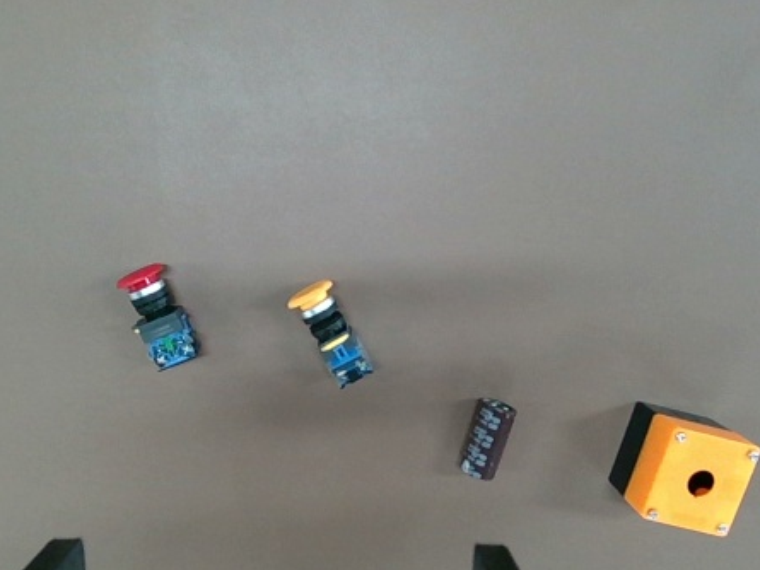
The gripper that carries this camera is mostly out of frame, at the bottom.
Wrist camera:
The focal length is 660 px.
Find the left/right offset of the red-capped button relative to the tips of the gripper. Tell me briefly.
=> 122 mm to the left, approximately.
How far does the arm still need to advance before the fingertips are even with the red-capped button? Tell me briefly.
=> Approximately 344 mm.
